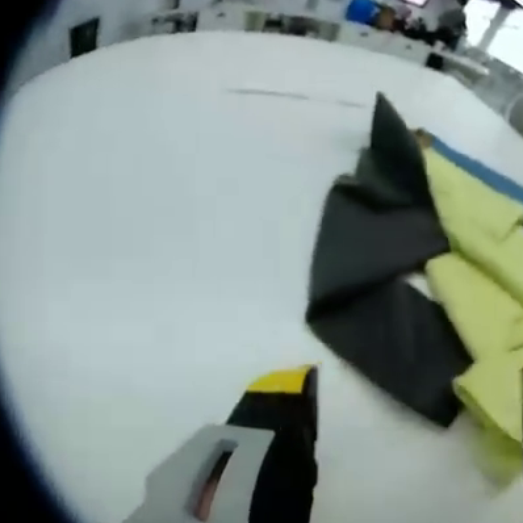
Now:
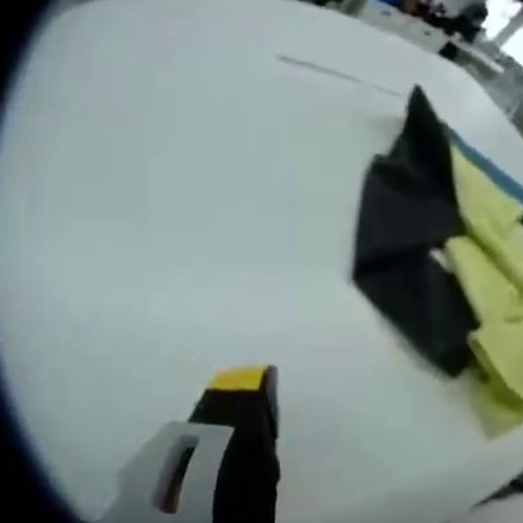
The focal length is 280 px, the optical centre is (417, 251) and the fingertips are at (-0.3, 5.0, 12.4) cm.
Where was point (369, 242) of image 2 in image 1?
[330, 278]
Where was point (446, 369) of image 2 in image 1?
[435, 420]
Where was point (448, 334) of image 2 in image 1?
[434, 378]
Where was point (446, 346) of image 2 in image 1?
[432, 393]
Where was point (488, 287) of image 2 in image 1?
[483, 310]
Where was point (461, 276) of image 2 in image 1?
[448, 302]
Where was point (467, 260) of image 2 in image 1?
[454, 282]
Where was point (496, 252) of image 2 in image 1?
[490, 267]
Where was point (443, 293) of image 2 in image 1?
[425, 327]
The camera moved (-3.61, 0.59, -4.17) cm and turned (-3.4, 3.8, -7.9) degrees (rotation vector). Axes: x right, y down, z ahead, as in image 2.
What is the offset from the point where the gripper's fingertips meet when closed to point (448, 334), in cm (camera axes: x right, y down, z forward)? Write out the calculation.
In image 1: (434, 378)
Lens distortion: small
Corrected for the turn = (434, 378) rotated by (3.4, -3.8, 7.9) degrees = (399, 358)
Disparity in x = 399 - 448 = -49 px
Pixels from centre = 399 - 417 = -18 px
Depth = (focal length × move right - pixels from centre × move ahead) / disparity = (280 × (-3.61) - (-18) × (-4.17)) / (-49) = (-1010.8 - 75.06) / (-49) = -1085.86 / (-49) = 22.2 cm
Right of the camera ≈ 2.5 cm
Down from the camera ≈ 6.8 cm
From the fingertips = (right, down, depth) - fingertips = (2.5, 6.8, 22.2) - (-0.3, 5.0, 12.4) = (2.8, 1.8, 9.8) cm
If I closed now, would that point be between the fingertips? no
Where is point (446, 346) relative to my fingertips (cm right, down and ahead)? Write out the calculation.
In image 1: (432, 393)
Lens distortion: large, but it mostly cancels out here
Corrected for the turn = (432, 393) rotated by (3.4, -3.8, 7.9) degrees = (395, 372)
Disparity in x = 395 - 446 = -51 px
Pixels from centre = 395 - 417 = -22 px
Depth = (focal length × move right - pixels from centre × move ahead) / disparity = (280 × (-3.61) - (-22) × (-4.17)) / (-51) = (-1010.8 - 91.74) / (-51) = -1102.54 / (-51) = 21.6 cm
Right of the camera ≈ 2.3 cm
Down from the camera ≈ 7.7 cm
From the fingertips = (right, down, depth) - fingertips = (2.3, 7.7, 21.6) - (-0.3, 5.0, 12.4) = (2.6, 2.7, 9.2) cm
If I closed now, would that point be between the fingertips? no
